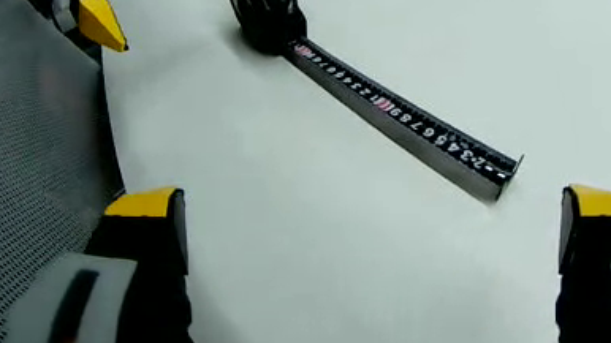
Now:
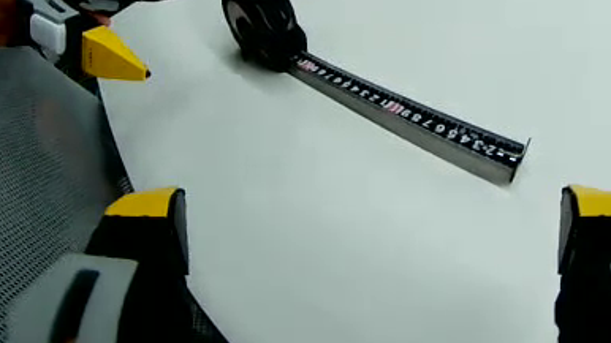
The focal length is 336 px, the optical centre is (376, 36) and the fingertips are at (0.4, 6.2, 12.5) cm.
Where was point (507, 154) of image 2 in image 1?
[496, 169]
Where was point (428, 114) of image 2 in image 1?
[418, 116]
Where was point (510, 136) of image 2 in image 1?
[501, 151]
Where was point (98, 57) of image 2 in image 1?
[89, 25]
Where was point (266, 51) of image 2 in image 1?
[263, 33]
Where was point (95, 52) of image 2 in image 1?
[86, 20]
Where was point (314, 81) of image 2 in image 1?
[308, 68]
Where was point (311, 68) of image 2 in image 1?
[306, 55]
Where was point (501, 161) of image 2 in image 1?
[489, 176]
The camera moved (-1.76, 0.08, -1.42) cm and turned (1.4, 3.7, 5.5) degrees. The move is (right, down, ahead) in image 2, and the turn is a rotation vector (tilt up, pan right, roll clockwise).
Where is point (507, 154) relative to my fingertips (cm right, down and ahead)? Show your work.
Same point in image 1: (496, 169)
Lens distortion: large, but it has little effect on this depth
Without the rotation = (496, 169) rotated by (-1.4, -3.7, -5.5) degrees = (485, 165)
Disparity in x = 485 - 507 = -22 px
Pixels from centre = 485 - 376 = 109 px
Depth = (focal length · move right - pixels from centre · move ahead) / disparity = (336 · (-1.76) - 109 · (-1.42)) / (-22) = (-591.36 - (-154.78)) / (-22) = -436.58 / (-22) = 19.8 cm
Right of the camera ≈ 8.6 cm
Down from the camera ≈ 7.7 cm
From the fingertips = (right, down, depth) - fingertips = (8.6, 7.7, 19.8) - (0.4, 6.2, 12.5) = (8.2, 1.5, 7.3) cm
Would the fingertips close on that exact spot? no
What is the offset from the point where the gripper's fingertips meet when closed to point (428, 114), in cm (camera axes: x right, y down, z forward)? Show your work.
Same point in image 1: (418, 116)
Lens distortion: small
Without the rotation = (418, 116) rotated by (-1.4, -3.7, -5.5) degrees = (404, 121)
Disparity in x = 404 - 428 = -24 px
Pixels from centre = 404 - 376 = 28 px
Depth = (focal length · move right - pixels from centre · move ahead) / disparity = (336 · (-1.76) - 28 · (-1.42)) / (-24) = (-591.36 - (-39.76)) / (-24) = -551.6 / (-24) = 23.0 cm
Right of the camera ≈ 3.7 cm
Down from the camera ≈ 5.5 cm
From the fingertips = (right, down, depth) - fingertips = (3.7, 5.5, 23.0) - (0.4, 6.2, 12.5) = (3.3, -0.7, 10.5) cm
Would the fingertips close on that exact spot? no
